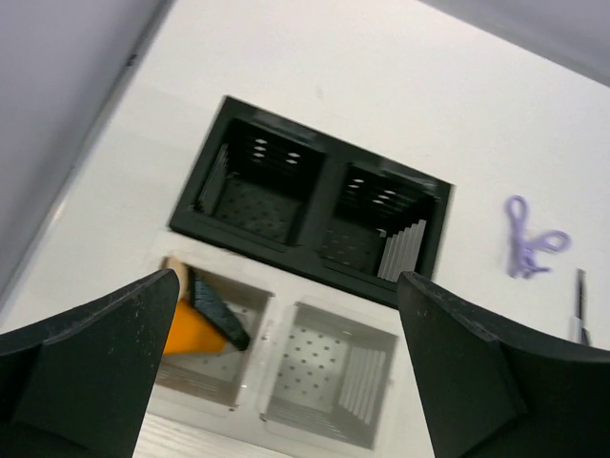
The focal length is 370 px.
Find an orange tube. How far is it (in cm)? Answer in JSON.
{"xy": [189, 336], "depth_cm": 25.4}
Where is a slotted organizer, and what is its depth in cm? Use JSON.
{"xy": [329, 272], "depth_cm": 25.2}
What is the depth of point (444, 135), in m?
0.447
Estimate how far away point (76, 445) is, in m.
0.085
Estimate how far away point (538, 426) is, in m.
0.063
